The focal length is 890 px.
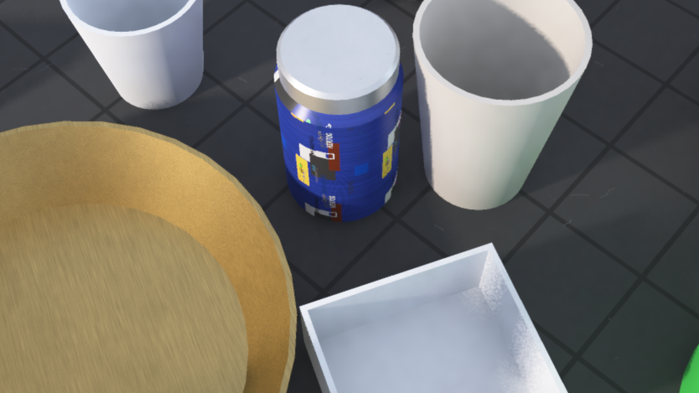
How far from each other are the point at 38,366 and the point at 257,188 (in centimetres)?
14.9

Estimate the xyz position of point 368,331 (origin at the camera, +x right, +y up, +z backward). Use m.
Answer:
(0.010, -0.069, -0.454)

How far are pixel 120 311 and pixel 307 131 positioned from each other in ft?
0.46

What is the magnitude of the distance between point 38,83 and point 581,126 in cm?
32.7

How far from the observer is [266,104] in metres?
0.53

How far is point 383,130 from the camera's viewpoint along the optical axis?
0.42 metres

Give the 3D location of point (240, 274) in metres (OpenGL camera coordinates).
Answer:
(-0.056, -0.040, -0.459)

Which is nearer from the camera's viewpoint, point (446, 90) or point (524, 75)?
point (446, 90)

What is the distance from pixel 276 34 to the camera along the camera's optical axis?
56.1 cm

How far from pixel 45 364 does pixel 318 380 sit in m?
0.14

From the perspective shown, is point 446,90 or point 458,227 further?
point 458,227

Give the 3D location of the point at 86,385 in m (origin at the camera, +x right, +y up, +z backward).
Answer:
(-0.130, -0.093, -0.439)

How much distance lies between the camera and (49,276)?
0.47 m

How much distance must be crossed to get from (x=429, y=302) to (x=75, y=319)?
0.18m

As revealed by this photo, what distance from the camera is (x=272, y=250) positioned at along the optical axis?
434mm

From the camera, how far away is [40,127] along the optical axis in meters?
0.47

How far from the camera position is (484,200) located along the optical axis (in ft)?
1.58

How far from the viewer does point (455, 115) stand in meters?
0.41

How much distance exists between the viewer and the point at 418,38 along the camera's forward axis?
411 mm

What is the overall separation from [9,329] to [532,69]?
0.992 ft
